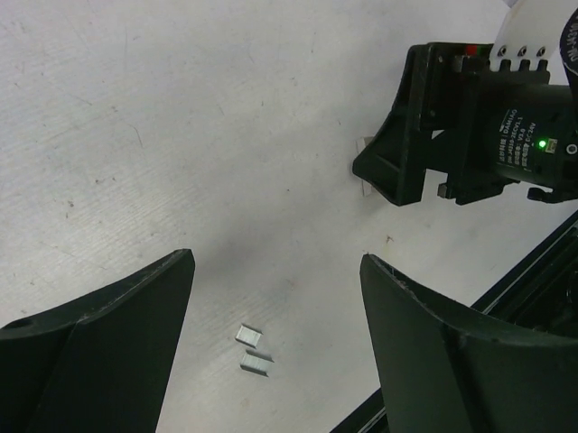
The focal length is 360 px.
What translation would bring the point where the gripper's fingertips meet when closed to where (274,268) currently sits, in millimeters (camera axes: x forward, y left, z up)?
(144, 6, -22)

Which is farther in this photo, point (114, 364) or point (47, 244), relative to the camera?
point (47, 244)

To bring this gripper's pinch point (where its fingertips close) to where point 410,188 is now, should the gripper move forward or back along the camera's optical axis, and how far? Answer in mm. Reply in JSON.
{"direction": "forward", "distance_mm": 86}

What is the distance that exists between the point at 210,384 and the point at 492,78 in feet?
0.93

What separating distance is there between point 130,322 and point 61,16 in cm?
27.2

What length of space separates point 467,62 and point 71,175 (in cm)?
26.8

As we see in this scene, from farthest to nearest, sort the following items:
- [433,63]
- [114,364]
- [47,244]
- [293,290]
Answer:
1. [293,290]
2. [47,244]
3. [433,63]
4. [114,364]

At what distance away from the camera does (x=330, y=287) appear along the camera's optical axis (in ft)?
1.01

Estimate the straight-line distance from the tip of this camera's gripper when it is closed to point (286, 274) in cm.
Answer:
14.9

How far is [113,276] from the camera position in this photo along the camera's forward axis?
10.12 inches

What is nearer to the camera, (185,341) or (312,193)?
(185,341)

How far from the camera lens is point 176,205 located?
0.27 meters

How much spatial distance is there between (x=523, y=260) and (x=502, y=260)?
29 millimetres

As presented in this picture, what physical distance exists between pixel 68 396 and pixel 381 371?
8.8 cm

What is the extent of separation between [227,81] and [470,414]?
0.28m

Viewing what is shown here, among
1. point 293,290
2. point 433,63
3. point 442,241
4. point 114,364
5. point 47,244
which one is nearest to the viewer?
point 114,364

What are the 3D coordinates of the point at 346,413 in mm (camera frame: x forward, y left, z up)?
(304, -51, -167)

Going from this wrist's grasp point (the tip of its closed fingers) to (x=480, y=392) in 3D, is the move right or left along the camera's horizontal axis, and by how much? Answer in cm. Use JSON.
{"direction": "right", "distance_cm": 3.7}

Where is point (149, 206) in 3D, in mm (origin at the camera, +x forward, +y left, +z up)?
(267, 104, 11)

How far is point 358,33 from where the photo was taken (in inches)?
13.06

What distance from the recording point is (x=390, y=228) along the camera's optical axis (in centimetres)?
32.8

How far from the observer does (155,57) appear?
275 mm

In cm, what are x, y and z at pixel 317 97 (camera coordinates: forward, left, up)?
(31.5, -2.7, 10.9)

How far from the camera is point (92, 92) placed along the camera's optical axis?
0.26 meters

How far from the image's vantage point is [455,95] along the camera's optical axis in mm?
215

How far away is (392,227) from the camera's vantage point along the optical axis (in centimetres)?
32.9

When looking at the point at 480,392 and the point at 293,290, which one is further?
the point at 293,290
